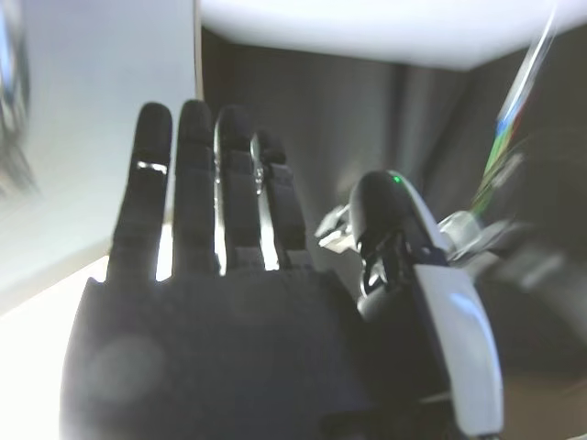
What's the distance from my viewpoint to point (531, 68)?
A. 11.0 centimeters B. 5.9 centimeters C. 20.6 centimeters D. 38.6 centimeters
D
